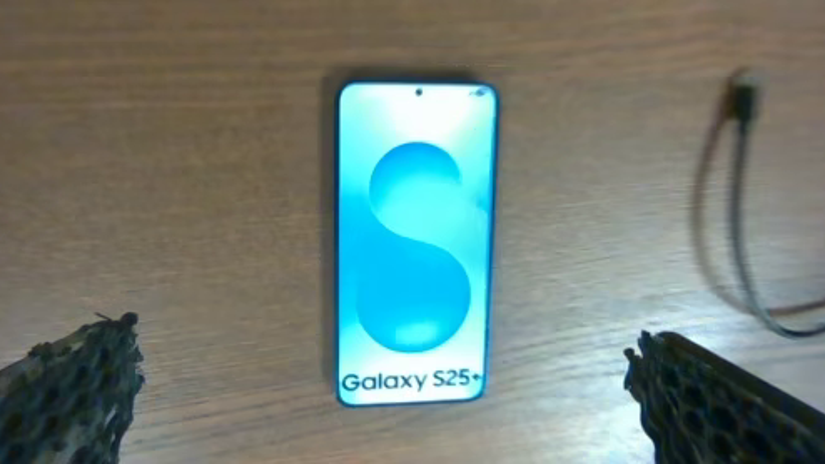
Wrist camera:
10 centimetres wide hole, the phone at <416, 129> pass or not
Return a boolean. True
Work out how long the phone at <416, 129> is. Estimated 15.4 centimetres.
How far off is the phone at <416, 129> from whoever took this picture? That's 24.8 centimetres.
